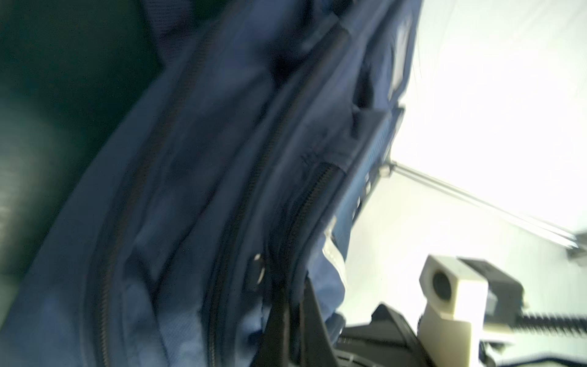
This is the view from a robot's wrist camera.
viewer distance to pixel <272, 335> (m): 0.064
Euclidean distance pixel <131, 190> to pixel <512, 159> (m): 0.772
pixel <512, 159> depth value (m): 0.523
pixel <356, 319> z-depth (m): 0.708
